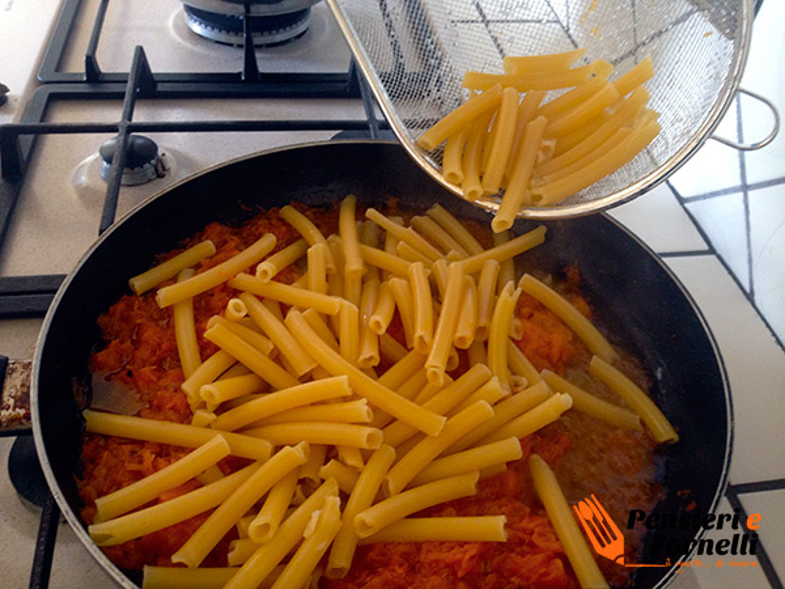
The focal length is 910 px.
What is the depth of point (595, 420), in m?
0.366
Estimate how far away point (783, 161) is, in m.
0.421
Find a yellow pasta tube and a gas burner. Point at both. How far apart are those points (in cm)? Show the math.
Yellow pasta tube: pixel (172, 433), depth ~ 33.0 cm
Gas burner: pixel (259, 26), depth ~ 52.0 cm
Offset across the image ~ 20.4 cm
Depth offset = 52.0 - 33.0 = 19.0 cm
Total distance = sqrt(offset across the image**2 + depth offset**2) = sqrt(20.4**2 + 19.0**2) = 27.9 cm
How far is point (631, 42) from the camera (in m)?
0.413
